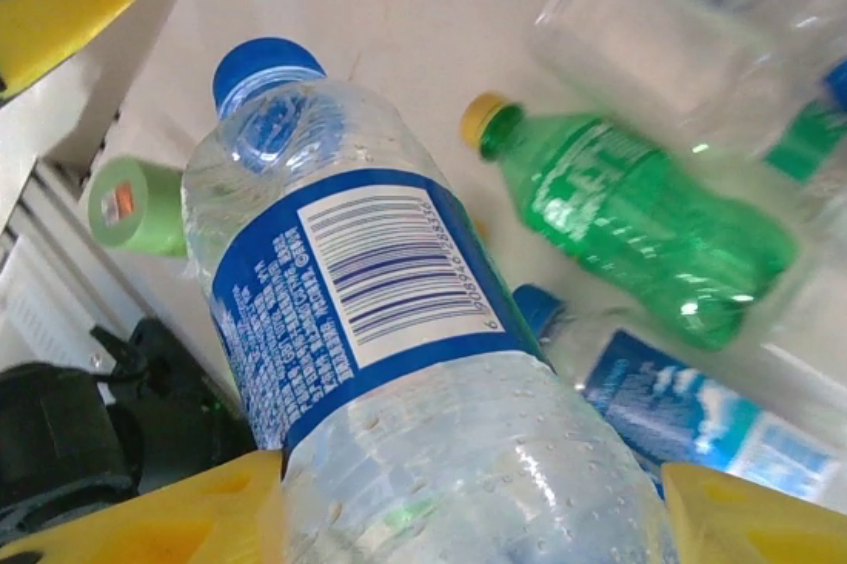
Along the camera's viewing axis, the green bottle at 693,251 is 9.1 in out.
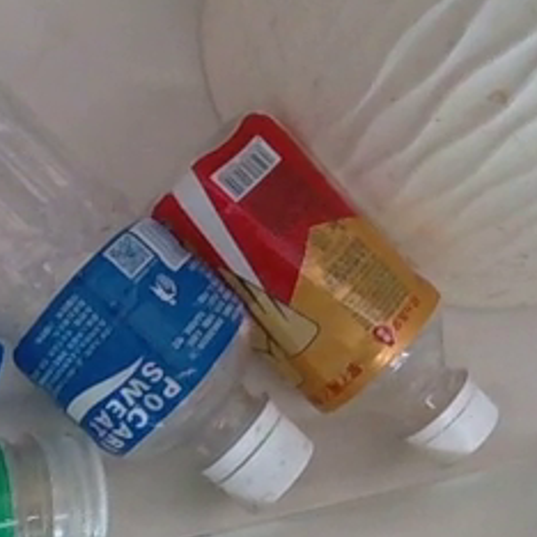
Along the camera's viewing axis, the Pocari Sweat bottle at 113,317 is 10.1 in out.
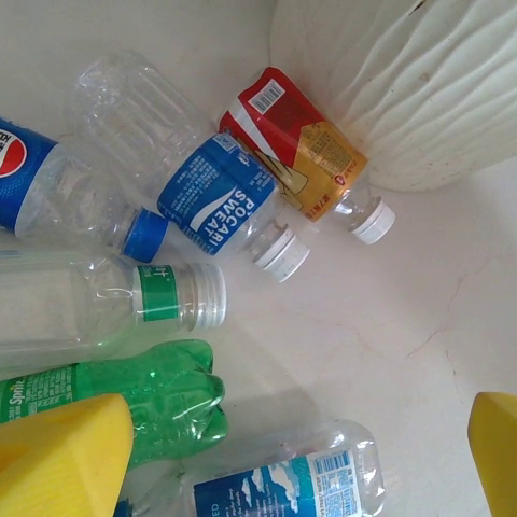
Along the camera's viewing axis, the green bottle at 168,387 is 8.4 in out.
